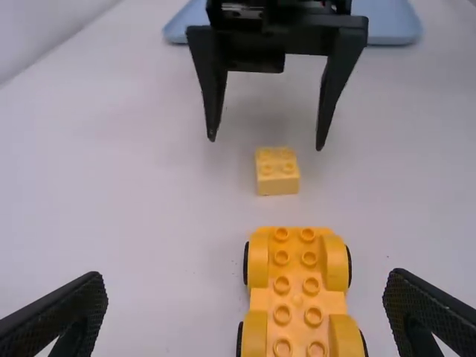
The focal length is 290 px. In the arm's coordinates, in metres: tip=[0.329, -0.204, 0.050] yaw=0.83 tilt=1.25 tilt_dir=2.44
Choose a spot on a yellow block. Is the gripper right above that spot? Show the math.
Yellow block: at (277, 172)
Going straight down, the gripper lands at: (261, 340)
Offset right in the picture ≈ 0.016 m
Offset up in the picture ≈ 0.123 m
Picture right, in the arm's axes = (cos(yaw), sin(yaw)) = (cos(0.83), sin(0.83)) = (0.675, 0.738)
Picture up, in the arm's axes = (-sin(yaw), cos(yaw)) = (-0.738, 0.675)
Move = offset right · picture right + offset up · picture up = 0.016 · (0.675, 0.738) + 0.123 · (-0.738, 0.675) = (-0.080, 0.095) m
New position = tip + move = (0.329, -0.204) + (-0.080, 0.095) = (0.249, -0.109) m
Length of the move = √((-0.080)² + 0.095²) = 0.124 m
Lined up (within 0.02 m)? 0.124 ≥ 0.02, so no
